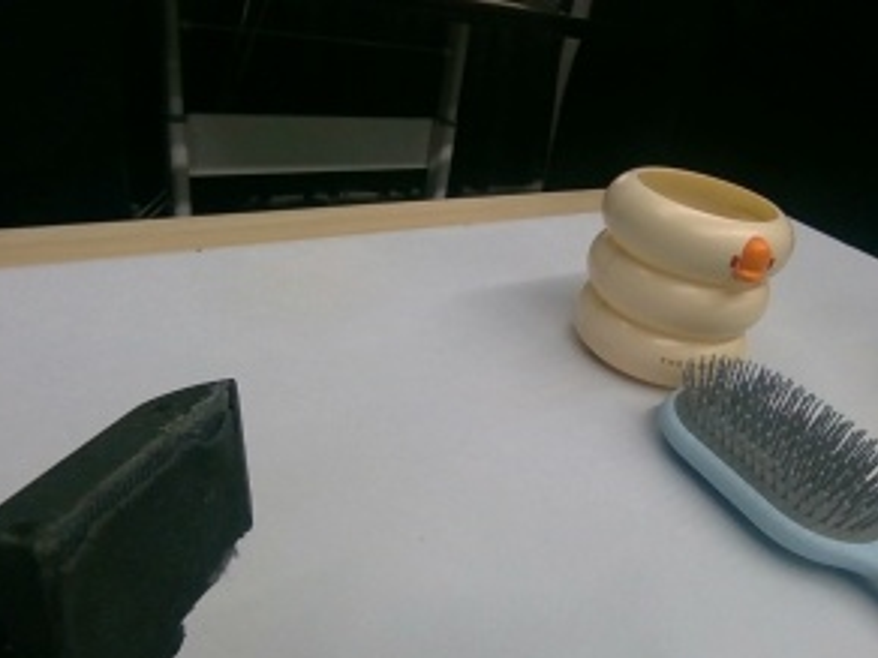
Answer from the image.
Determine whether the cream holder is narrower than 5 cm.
no
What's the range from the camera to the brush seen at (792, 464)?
28.2 cm.
